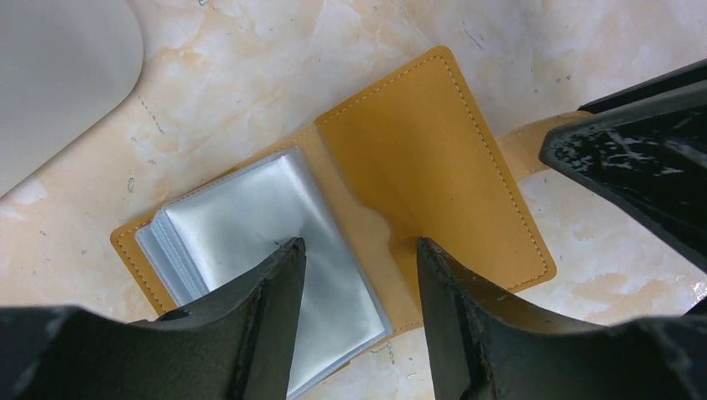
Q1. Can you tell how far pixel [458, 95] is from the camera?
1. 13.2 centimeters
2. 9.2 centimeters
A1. 1.

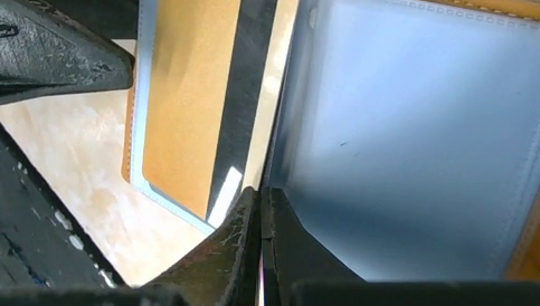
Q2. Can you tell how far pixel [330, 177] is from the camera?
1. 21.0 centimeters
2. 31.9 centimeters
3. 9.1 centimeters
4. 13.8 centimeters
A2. 4.

